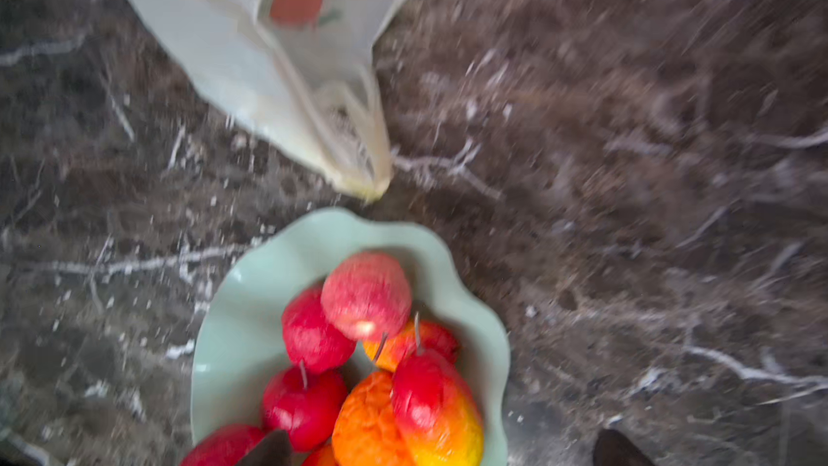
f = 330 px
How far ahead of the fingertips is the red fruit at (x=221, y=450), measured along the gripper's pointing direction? 71 mm
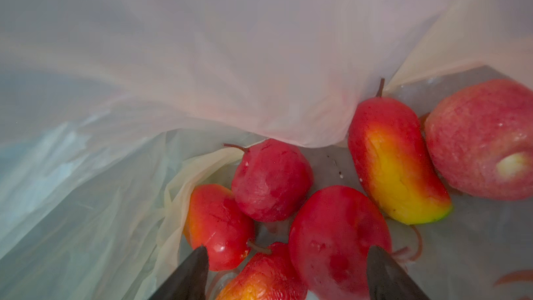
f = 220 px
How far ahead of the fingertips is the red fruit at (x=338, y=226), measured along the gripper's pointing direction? 31 mm
